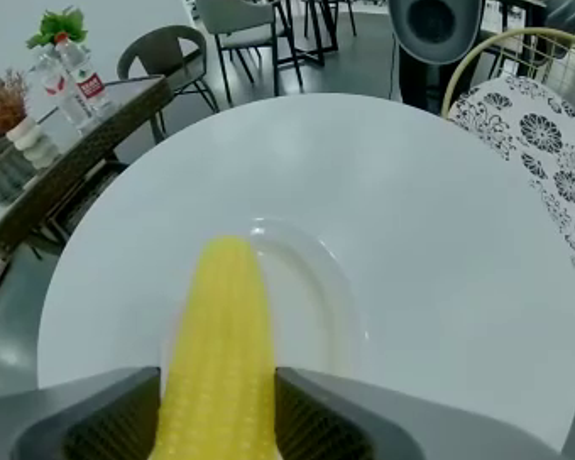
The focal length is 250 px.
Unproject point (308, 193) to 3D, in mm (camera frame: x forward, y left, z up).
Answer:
(240, -20, 34)

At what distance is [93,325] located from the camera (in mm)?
167

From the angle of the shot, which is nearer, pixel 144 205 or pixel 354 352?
pixel 354 352

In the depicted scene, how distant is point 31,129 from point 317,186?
0.874 meters

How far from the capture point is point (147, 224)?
23.4 cm

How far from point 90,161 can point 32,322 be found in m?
1.128

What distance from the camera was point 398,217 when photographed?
21.6 cm

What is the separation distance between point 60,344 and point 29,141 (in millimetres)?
776

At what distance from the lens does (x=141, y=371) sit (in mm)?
85

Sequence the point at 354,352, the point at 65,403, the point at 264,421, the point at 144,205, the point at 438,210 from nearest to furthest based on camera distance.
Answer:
the point at 65,403, the point at 264,421, the point at 354,352, the point at 438,210, the point at 144,205

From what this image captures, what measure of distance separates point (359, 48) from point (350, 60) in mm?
361

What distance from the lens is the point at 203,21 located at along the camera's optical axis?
1313mm

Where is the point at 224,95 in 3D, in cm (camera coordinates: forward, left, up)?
(193.8, 47.7, 112.0)

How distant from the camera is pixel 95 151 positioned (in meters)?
0.467

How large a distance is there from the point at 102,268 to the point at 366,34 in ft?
11.213

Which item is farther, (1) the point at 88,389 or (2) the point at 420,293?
(2) the point at 420,293

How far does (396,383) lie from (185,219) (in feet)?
0.717

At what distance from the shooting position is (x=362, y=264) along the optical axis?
193 millimetres

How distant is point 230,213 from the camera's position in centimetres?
23.4

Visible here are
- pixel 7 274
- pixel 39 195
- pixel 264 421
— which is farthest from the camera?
pixel 7 274

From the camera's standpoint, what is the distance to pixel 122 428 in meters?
0.063

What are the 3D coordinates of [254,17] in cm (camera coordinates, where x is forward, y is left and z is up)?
(126.0, 12.3, 123.9)
